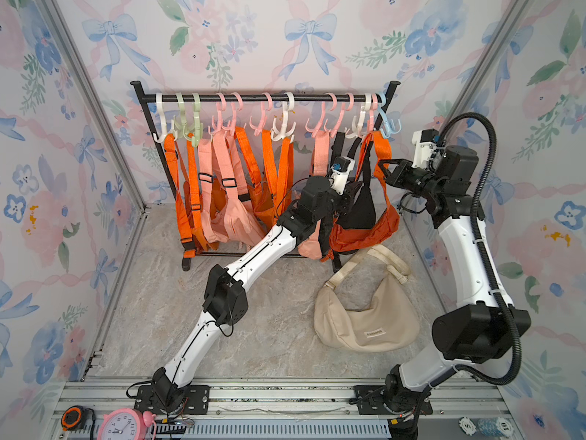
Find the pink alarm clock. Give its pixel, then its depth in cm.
(118, 423), 70.0 cm
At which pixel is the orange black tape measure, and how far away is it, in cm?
(73, 417), 70.5 cm
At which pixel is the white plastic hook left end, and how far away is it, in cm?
(166, 135), 75.6 cm
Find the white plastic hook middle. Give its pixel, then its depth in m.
(289, 102), 0.668 m
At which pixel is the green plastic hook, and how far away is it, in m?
(190, 128), 0.778 m
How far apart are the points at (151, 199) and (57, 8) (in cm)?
69.1
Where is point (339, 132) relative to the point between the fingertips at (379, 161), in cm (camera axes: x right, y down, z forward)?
-11.4, -7.9, -0.6
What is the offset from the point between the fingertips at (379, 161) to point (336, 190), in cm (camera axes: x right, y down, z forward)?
-13.0, 8.4, -3.5
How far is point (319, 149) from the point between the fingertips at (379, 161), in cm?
17.0
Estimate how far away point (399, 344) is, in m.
0.747
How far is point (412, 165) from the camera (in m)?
0.661
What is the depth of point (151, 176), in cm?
115.2
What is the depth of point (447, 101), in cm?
91.2
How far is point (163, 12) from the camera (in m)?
0.732
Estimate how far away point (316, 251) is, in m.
0.921
